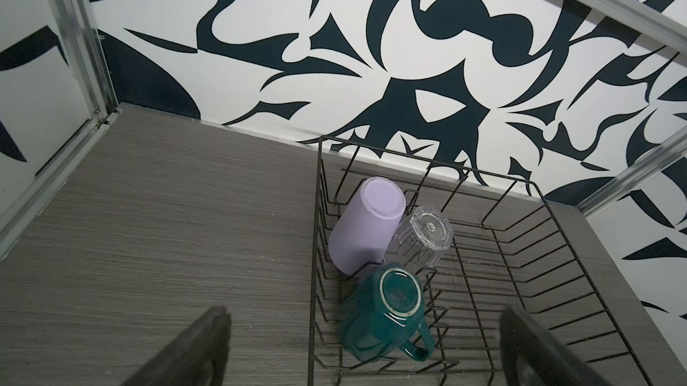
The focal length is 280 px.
the lilac tumbler seen at (361, 235) left-right offset from the fingertips (centimeters): right by 0.3
fingers to the lilac tumbler seen at (361, 235) forward along the gripper's pointing direction (centimeters): 21.6
